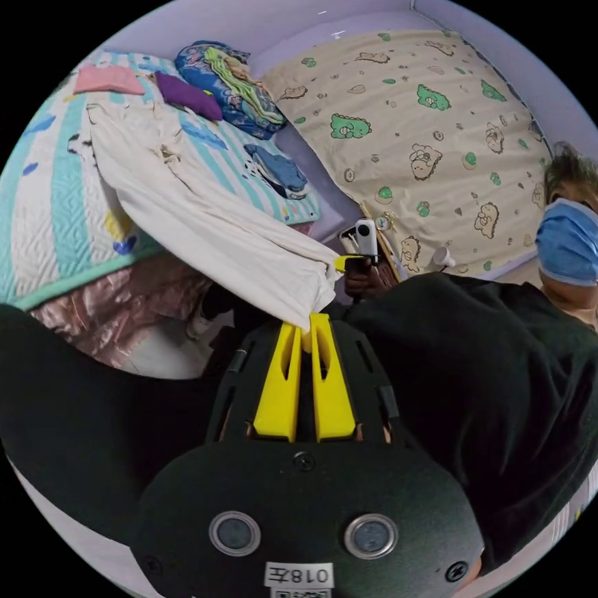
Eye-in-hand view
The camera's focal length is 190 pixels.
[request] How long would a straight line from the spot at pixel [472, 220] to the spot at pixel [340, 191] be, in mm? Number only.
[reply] 1018
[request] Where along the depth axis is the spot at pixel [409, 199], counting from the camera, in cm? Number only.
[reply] 114
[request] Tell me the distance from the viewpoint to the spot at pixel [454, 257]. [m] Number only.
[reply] 1.14
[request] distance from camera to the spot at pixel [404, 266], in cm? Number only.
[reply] 122
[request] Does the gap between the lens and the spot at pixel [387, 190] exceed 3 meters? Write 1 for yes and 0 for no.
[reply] 0
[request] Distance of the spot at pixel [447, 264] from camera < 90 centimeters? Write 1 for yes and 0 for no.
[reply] 0
